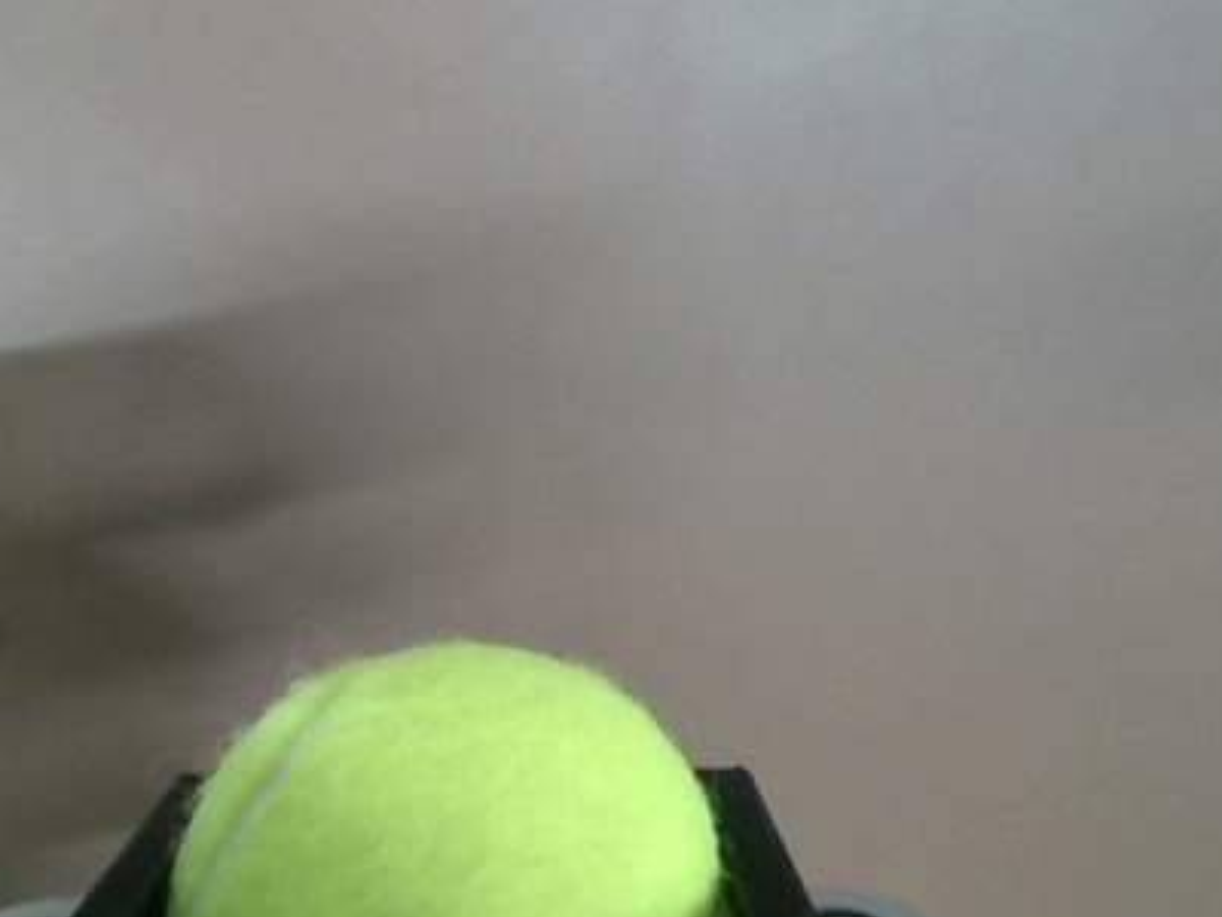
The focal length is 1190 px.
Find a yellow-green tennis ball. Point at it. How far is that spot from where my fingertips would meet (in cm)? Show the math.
Where the fingertips would meet: at (463, 814), depth ≈ 16.4 cm
Yellow-green tennis ball: at (450, 906), depth ≈ 11.1 cm
Forward = object depth - fingertip depth = 11.1 - 16.4 = -5.3 cm
Right of the fingertips ≈ 0.2 cm
Down from the fingertips ≈ -1.1 cm
Straight-line distance = √(forward² + right² + down²) = √((-5.3)² + 0.2² + (-1.1)²) = 5.4 cm
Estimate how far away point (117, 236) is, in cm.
44.6
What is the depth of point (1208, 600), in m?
0.47
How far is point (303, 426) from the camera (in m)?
0.46
